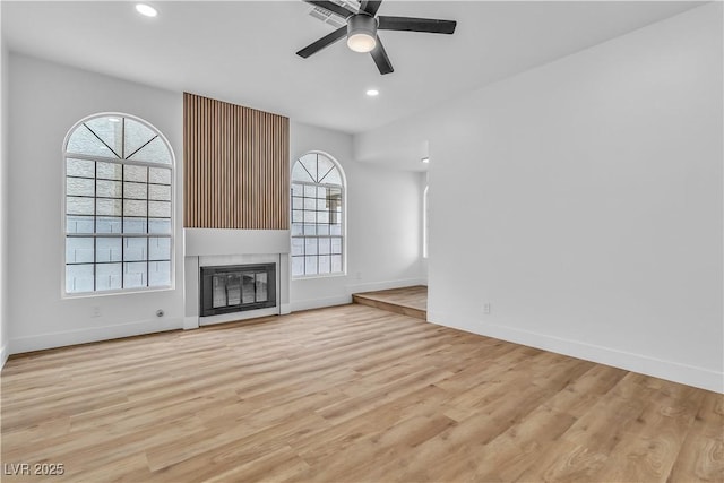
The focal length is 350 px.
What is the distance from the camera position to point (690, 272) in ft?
9.84

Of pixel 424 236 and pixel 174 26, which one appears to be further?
pixel 424 236

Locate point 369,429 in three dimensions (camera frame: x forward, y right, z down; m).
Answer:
(2.30, 0.05, 1.22)

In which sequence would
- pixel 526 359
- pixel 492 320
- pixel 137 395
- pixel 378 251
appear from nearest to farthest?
1. pixel 137 395
2. pixel 526 359
3. pixel 492 320
4. pixel 378 251

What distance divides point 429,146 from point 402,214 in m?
2.52

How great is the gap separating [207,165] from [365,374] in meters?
3.62

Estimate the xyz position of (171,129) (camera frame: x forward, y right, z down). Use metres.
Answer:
(4.71, -2.53, -1.49)

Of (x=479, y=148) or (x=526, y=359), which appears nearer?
(x=526, y=359)

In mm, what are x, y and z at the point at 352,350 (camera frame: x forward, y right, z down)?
(3906, -106, 1196)

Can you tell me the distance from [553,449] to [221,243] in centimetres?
452

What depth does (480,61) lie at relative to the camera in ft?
12.5

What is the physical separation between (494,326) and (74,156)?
5360 millimetres

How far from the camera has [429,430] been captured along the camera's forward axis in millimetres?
2283

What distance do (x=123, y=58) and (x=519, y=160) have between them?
448 cm

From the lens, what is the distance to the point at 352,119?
575 cm

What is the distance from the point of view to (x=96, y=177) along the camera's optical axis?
4281 mm

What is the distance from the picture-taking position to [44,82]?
3.88 metres

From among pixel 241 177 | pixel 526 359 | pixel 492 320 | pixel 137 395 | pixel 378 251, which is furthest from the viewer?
pixel 378 251

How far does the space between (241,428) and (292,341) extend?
1.93 meters

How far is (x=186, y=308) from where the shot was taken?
4832 millimetres

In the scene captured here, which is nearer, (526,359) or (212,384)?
(212,384)

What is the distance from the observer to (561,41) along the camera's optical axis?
3432mm

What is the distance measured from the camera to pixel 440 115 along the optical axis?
499 centimetres
